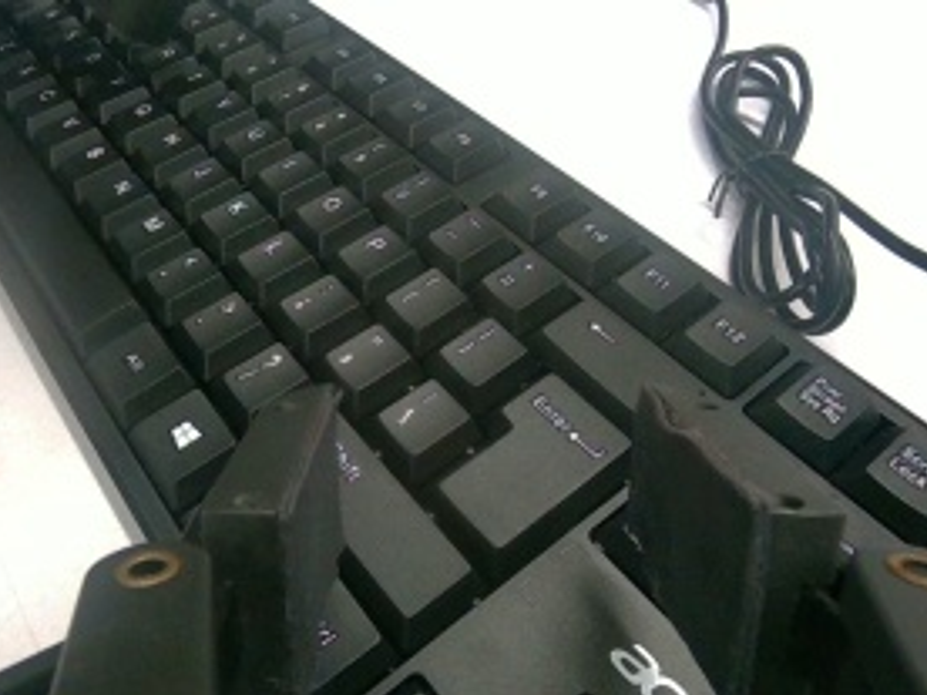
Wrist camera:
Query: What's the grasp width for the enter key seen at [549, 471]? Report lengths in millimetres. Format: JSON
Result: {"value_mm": 20}
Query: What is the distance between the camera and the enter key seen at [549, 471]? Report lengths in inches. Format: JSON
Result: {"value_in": 5.2}
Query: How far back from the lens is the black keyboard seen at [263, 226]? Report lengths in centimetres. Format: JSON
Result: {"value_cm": 17.6}
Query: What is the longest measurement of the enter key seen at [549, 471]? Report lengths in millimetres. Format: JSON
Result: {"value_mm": 34}
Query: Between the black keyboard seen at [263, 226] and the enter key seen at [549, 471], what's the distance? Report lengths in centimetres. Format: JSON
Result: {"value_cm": 9.3}
